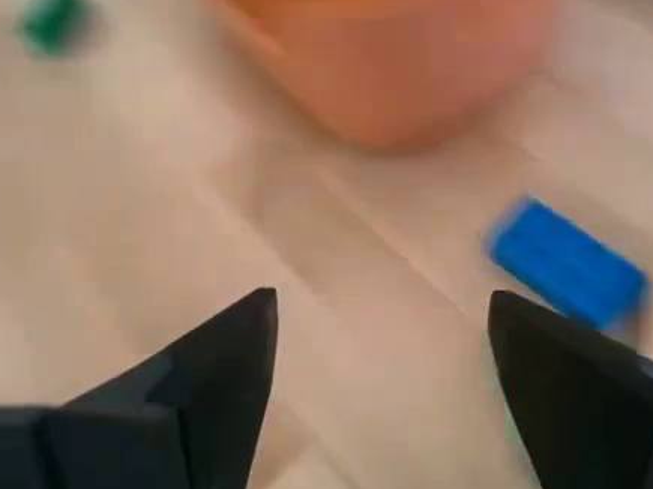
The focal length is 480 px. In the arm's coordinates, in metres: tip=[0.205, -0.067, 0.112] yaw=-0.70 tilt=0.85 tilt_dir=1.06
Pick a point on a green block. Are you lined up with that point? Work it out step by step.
Green block: pixel (54, 15)
Where the gripper would land if lowered vertically: (418, 401)
Offset right in the image ~ -0.270 m
Offset up in the image ~ 0.308 m
Image right, in the arm's axes = (cos(yaw), sin(yaw)) = (cos(-0.70), sin(-0.70)) = (0.765, -0.644)
Image up, in the arm's axes = (-sin(yaw), cos(yaw)) = (0.644, 0.765)
Move = offset right * image right + offset up * image up = -0.270 * (0.765, -0.644) + 0.308 * (0.644, 0.765) = (-0.008, 0.409) m
Goal = tip + move = (0.205, -0.067) + (-0.008, 0.409) = (0.197, 0.342) m
Length of the move = sqrt((-0.008)**2 + 0.409**2) = 0.409 m
Lined up (within 0.02 m)? 0.409 >= 0.02, so no
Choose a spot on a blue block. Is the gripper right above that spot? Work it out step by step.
Blue block: pixel (592, 284)
Where the gripper would land if lowered vertically: (418, 401)
Offset right in the image ~ 0.080 m
Offset up in the image ~ 0.044 m
Image right, in the arm's axes = (cos(yaw), sin(yaw)) = (cos(-0.70), sin(-0.70)) = (0.765, -0.644)
Image up, in the arm's axes = (-sin(yaw), cos(yaw)) = (0.644, 0.765)
Move = offset right * image right + offset up * image up = 0.080 * (0.765, -0.644) + 0.044 * (0.644, 0.765) = (0.090, -0.018) m
Goal = tip + move = (0.205, -0.067) + (0.090, -0.018) = (0.295, -0.085) m
Length of the move = sqrt(0.090**2 + (-0.018)**2) = 0.092 m
Lined up (within 0.02 m)? 0.092 >= 0.02, so no
